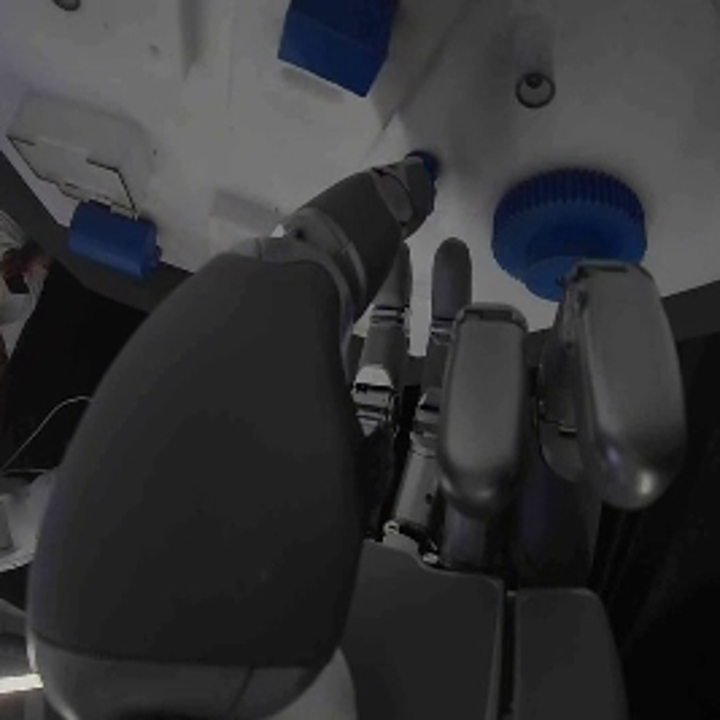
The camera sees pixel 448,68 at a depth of 8 cm.
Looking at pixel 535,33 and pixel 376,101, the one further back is pixel 376,101.
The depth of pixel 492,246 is 13 cm.
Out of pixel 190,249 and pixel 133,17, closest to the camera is pixel 133,17.
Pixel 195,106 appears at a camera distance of 11 cm.
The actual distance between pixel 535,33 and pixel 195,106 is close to 11 cm.
